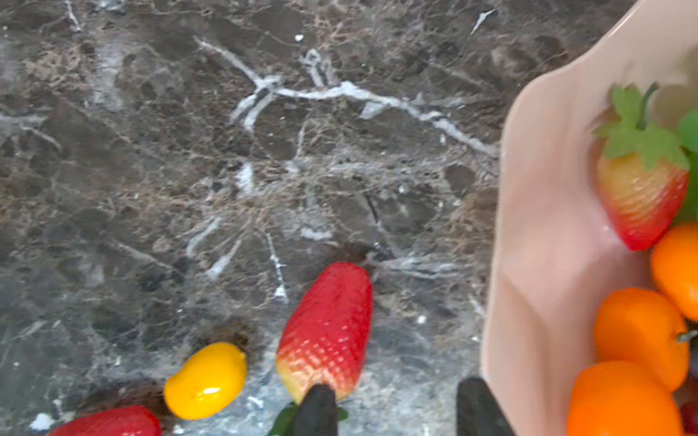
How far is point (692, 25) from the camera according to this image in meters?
0.169

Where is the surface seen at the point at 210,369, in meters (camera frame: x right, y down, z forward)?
(-0.062, 0.064, 0.225)

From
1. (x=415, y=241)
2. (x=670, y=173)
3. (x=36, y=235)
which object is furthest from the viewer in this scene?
(x=36, y=235)

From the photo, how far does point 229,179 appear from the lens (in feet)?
0.799

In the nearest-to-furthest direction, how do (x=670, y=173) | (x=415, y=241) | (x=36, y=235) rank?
(x=670, y=173)
(x=415, y=241)
(x=36, y=235)

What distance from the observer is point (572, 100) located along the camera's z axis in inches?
6.92

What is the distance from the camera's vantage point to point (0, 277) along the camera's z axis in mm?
256

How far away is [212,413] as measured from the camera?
0.750 feet

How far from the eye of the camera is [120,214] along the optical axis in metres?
0.250

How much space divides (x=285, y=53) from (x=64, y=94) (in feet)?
0.398

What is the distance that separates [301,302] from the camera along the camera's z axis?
0.725ft

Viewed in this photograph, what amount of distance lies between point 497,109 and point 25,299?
0.262m

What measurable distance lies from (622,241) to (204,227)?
0.212 m

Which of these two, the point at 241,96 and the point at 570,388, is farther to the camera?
the point at 241,96

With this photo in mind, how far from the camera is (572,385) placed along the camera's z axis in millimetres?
190

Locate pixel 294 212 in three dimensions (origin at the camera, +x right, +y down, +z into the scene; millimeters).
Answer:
(-27, -4, 240)

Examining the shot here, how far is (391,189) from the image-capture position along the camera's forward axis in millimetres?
234

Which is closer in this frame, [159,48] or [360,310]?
[360,310]

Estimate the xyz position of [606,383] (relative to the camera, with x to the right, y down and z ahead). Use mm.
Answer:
(98, 58, 167)

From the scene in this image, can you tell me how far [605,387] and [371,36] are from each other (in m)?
0.188

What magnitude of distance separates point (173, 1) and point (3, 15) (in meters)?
0.094

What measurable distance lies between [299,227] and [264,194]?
0.025 meters

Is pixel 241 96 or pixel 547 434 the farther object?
pixel 241 96
